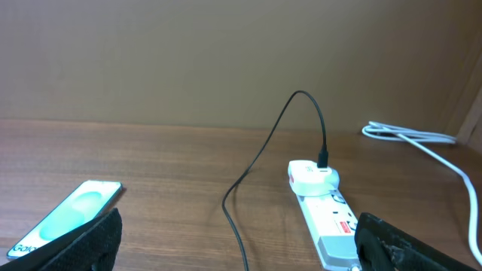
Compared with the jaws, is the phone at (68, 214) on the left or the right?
Left!
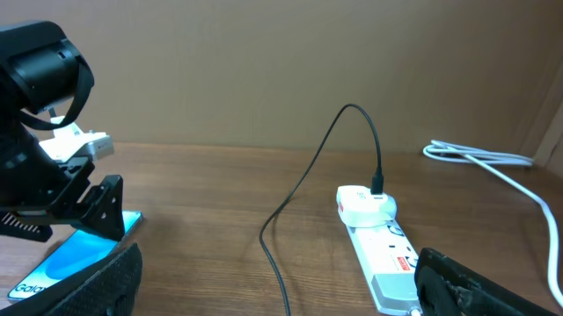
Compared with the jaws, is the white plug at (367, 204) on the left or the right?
Right!
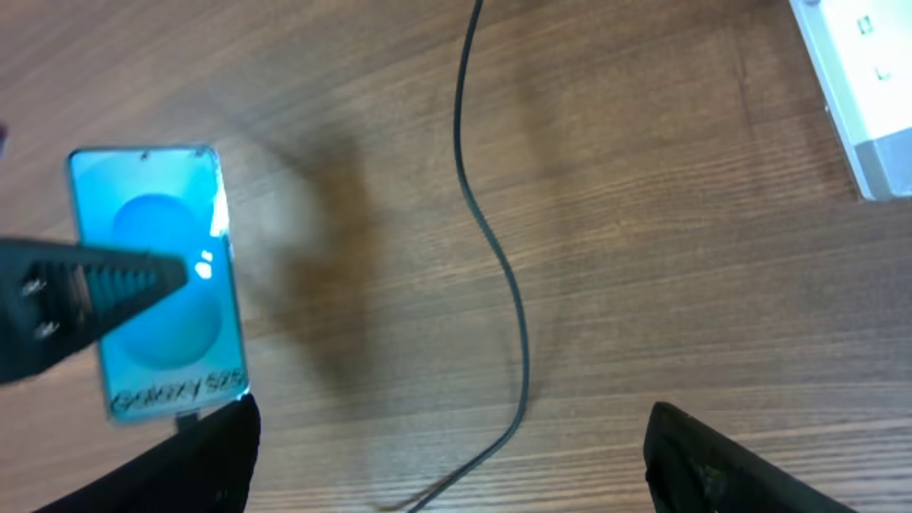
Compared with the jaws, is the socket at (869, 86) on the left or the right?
Right!
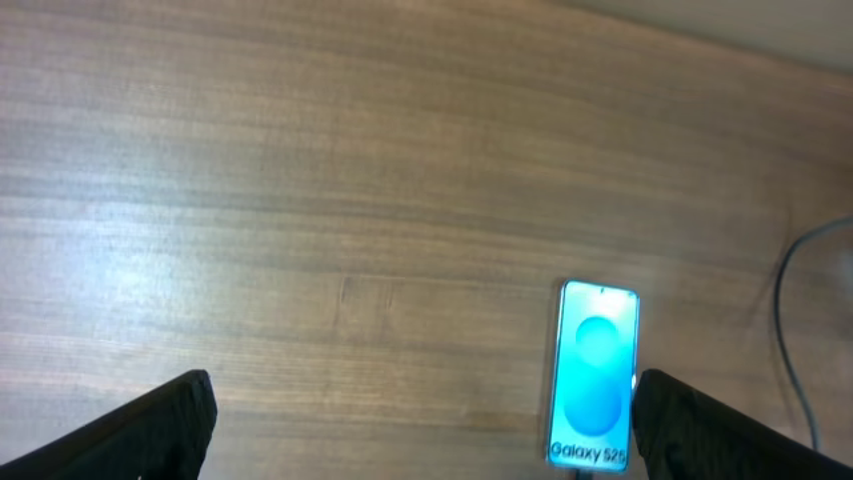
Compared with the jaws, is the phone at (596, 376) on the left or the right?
Right!
